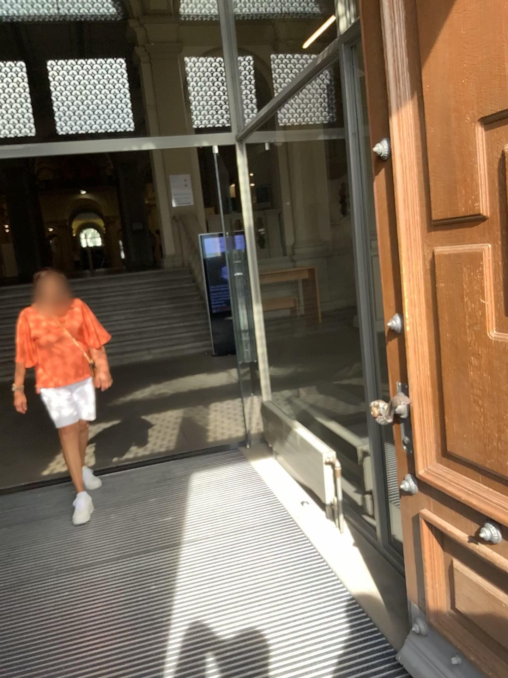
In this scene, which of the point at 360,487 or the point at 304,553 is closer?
the point at 304,553

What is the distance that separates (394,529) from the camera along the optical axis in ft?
8.77

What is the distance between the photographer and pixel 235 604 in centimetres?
247

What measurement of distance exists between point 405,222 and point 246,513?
7.28 feet

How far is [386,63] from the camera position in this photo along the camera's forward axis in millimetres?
1563

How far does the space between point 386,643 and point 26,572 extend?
1.84m

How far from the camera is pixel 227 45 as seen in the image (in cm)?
407

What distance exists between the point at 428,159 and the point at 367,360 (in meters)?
1.04

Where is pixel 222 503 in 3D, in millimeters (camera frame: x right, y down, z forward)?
(-187, 1048, 3479)

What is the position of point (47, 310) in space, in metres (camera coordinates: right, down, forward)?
(-1.27, -0.13, 3.52)

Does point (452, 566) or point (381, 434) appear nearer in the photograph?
point (452, 566)

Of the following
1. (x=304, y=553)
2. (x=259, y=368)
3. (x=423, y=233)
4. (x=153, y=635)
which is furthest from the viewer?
(x=259, y=368)

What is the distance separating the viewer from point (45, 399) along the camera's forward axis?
354 centimetres

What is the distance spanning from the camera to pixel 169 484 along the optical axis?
3.85 m

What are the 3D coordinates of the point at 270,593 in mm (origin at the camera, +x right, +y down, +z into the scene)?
(75, 1155, 2514)

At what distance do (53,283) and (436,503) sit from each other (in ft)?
8.70

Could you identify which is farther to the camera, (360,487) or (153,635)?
(360,487)

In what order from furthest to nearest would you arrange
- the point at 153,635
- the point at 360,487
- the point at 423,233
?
1. the point at 360,487
2. the point at 153,635
3. the point at 423,233

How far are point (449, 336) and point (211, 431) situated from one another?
3.49 metres

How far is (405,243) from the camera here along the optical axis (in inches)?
64.6

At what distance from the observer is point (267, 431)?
184 inches

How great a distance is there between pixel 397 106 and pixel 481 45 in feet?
0.95

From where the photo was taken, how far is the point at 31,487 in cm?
407
